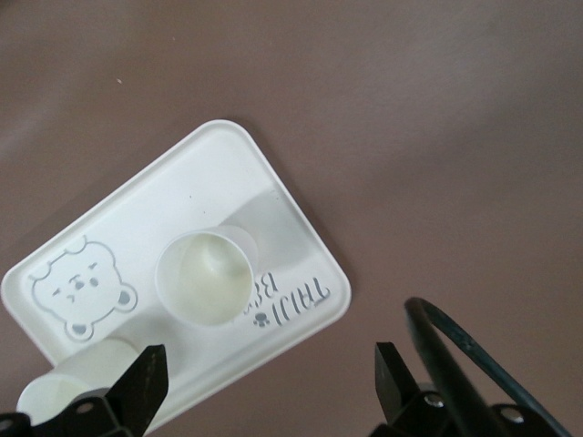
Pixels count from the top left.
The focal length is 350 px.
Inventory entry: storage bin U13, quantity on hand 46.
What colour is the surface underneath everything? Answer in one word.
Brown
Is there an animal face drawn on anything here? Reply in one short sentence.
Yes, there is a bear's face drawn on it.
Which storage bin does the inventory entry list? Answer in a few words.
Storage bin U13
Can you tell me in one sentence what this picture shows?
A white tray with a cartoon bear on it sits on a brown surface with two white cups, while black gripper parts show at the bottom edge.
In this image, is the surface at 21,150 over 20 cm away from the camera? True or false?
true
